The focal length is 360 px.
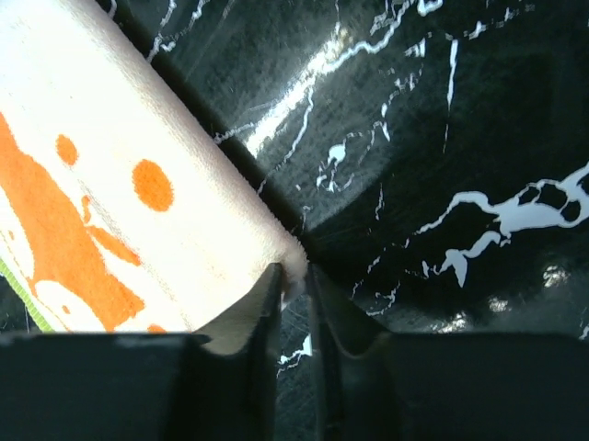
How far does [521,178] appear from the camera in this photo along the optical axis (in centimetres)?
10.7

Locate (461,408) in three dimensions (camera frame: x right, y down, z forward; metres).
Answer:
(0.014, 0.016, 0.030)

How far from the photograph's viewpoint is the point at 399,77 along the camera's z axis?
0.11 meters

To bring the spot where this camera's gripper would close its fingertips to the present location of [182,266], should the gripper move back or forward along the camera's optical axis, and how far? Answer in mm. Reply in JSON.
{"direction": "forward", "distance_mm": 28}

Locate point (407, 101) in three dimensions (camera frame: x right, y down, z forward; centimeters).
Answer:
(3.5, -4.0, 11.5)

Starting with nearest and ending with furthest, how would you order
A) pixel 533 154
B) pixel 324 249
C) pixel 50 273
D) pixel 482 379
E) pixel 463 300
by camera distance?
1. pixel 482 379
2. pixel 533 154
3. pixel 463 300
4. pixel 324 249
5. pixel 50 273

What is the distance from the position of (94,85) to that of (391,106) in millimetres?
137

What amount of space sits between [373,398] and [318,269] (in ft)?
0.31

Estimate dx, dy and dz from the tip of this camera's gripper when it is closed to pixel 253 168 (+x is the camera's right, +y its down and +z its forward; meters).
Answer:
(-0.017, -0.043, 0.002)

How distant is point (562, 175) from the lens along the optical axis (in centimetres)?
10.2

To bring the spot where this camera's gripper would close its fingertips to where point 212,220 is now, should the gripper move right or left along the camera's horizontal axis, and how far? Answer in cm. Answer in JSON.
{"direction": "left", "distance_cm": 3.6}

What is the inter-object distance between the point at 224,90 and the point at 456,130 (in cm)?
9.0

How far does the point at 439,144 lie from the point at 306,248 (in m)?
0.07

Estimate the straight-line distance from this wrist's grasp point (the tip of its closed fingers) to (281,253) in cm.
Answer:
0.9

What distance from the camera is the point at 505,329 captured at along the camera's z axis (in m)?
0.12

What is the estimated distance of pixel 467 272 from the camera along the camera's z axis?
4.84 inches

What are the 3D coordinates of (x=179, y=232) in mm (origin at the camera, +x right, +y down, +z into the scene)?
(-56, 4, 170)

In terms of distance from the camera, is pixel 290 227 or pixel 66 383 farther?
pixel 290 227

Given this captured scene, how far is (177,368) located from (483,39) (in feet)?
0.37

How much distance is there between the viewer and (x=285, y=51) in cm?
12.9

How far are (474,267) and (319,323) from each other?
2.59 inches

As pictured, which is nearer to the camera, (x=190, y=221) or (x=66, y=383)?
(x=66, y=383)

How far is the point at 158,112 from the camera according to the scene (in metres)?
0.15

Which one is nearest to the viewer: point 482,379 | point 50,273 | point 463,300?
point 482,379

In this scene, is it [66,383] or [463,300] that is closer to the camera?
[66,383]

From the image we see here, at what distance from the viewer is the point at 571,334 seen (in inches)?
4.47

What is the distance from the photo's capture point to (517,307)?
119mm
